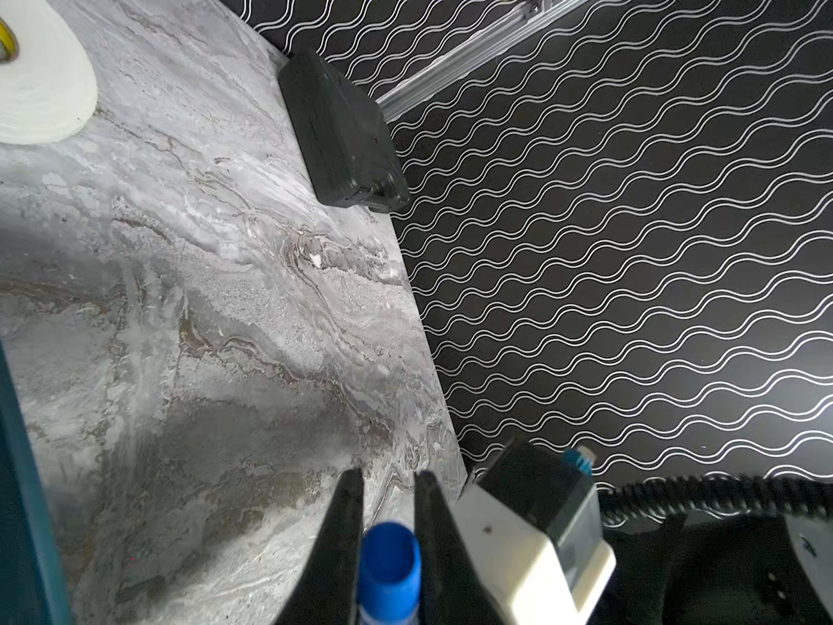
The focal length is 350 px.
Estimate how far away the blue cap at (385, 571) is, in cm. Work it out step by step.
Physical span ~ 1.2 cm
Edges: (359, 570), (420, 573)
Span in the image = sqrt((420 - 359)**2 + (573 - 570)**2) = 61 px
Distance from the camera = focal length * physical span / span in the image = 350 * 1.2 / 61 = 6.9 cm
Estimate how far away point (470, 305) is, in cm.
70.1
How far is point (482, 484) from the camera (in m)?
0.12
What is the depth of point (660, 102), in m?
0.56
